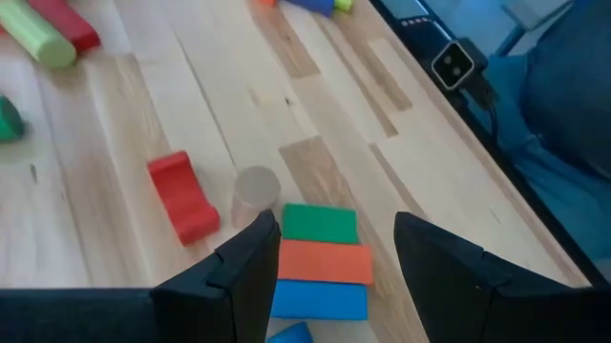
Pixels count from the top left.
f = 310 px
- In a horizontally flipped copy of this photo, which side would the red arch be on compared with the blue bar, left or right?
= right
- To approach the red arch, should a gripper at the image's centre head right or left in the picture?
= left
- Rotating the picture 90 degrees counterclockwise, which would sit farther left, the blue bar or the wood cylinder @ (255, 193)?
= the wood cylinder
